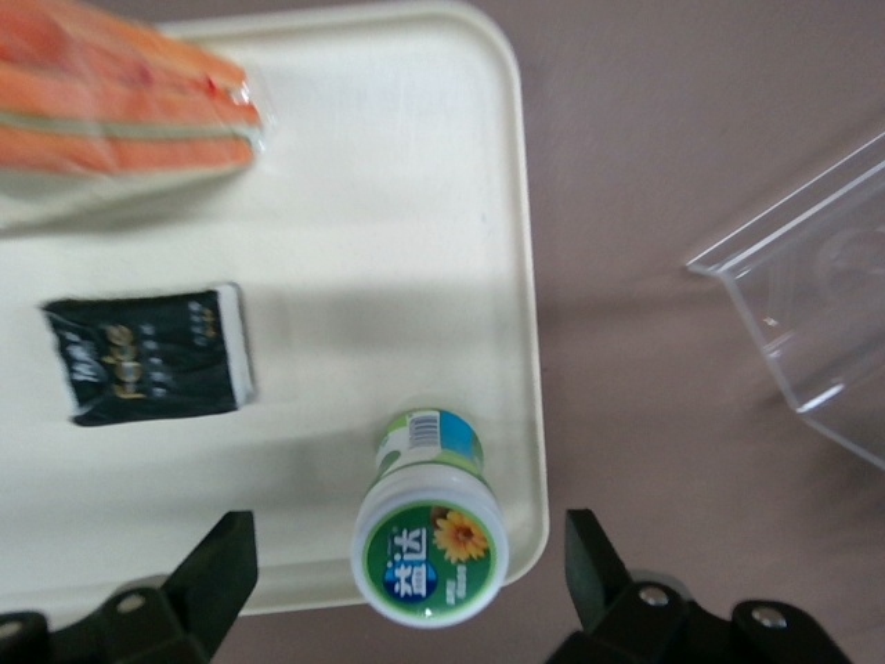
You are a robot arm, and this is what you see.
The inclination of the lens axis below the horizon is 78°.
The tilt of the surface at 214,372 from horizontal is 7°.
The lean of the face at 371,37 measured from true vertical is 89°.
